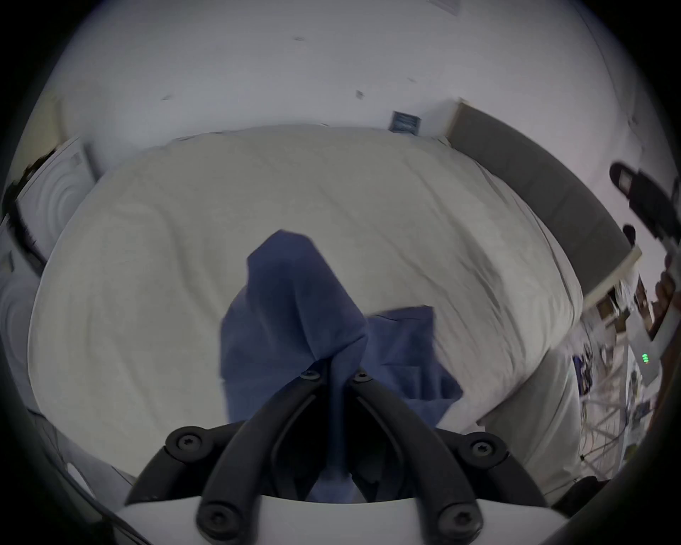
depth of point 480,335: 28.0 cm
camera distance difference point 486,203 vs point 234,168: 7.9 cm
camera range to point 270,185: 41.4 cm
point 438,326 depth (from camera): 28.1 cm
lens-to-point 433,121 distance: 92.1 cm
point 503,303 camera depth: 32.3 cm
